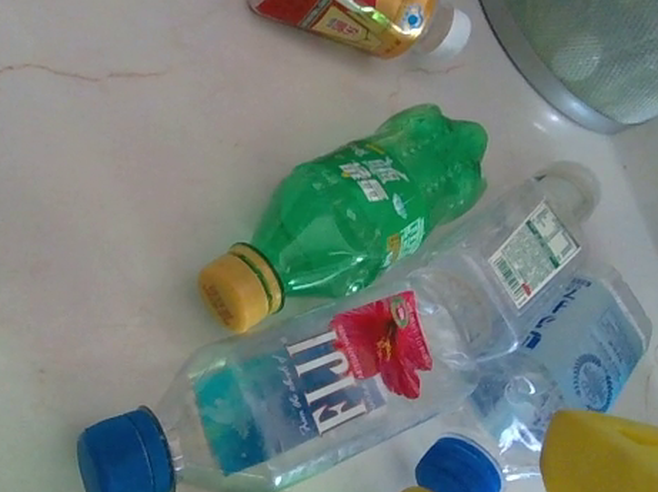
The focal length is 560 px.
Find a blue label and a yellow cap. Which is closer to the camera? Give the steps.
Blue label: pixel (267, 404), depth ≈ 18.5 cm
Yellow cap: pixel (239, 284), depth ≈ 20.9 cm
Compare the depths: 18.5 < 20.9
Answer: blue label
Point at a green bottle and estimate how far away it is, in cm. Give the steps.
Location: (356, 208)
Endpoints: (305, 162), (385, 270)
Size in pixels = √((385 − 305)² + (270 − 162)²) = 134 px
Real size ≈ 5.6 cm
Distance from the camera = focal length × real size ÷ size in pixels = 560 × 5.6 ÷ 134 = 23.4 cm
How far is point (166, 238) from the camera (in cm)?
24.6
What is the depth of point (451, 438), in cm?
24.3
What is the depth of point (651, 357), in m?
0.382
